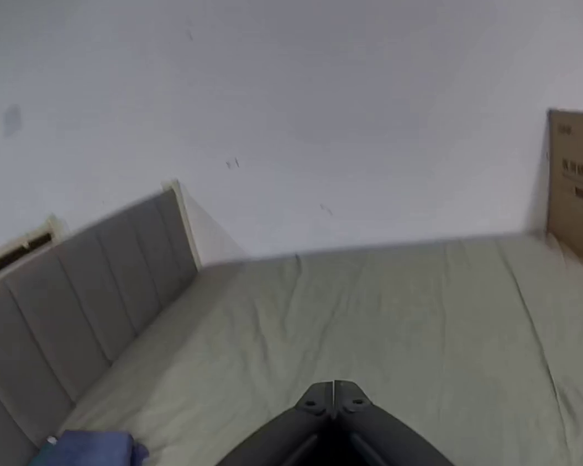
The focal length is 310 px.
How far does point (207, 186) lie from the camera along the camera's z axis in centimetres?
125.1

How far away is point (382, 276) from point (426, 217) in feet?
1.195

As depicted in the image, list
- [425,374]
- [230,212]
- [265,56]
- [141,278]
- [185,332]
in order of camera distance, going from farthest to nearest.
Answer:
[230,212]
[265,56]
[141,278]
[185,332]
[425,374]

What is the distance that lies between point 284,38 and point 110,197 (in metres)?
1.026

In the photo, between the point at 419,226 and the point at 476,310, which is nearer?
the point at 476,310

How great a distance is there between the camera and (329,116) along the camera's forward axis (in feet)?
3.544

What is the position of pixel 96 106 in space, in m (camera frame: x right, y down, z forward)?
(-0.906, -0.584, 1.215)

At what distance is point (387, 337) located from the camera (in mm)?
658

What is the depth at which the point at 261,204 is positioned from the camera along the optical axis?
123.5 cm

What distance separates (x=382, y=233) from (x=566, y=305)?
2.366 ft

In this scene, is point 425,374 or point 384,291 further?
point 384,291

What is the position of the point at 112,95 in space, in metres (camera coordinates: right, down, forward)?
(-0.804, -0.611, 1.187)

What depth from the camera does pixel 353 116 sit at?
3.497ft

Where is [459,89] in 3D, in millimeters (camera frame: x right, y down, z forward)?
(587, -535, 955)

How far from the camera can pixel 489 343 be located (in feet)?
1.786

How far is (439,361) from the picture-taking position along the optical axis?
542mm

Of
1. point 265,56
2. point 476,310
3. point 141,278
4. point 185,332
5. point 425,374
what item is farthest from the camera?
point 265,56

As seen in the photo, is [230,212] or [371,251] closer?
[371,251]

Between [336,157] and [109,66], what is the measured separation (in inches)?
42.98

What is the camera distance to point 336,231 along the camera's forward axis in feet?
3.988

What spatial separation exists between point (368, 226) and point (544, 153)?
793 mm

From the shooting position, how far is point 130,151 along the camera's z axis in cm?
125.6

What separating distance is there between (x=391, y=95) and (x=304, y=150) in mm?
373
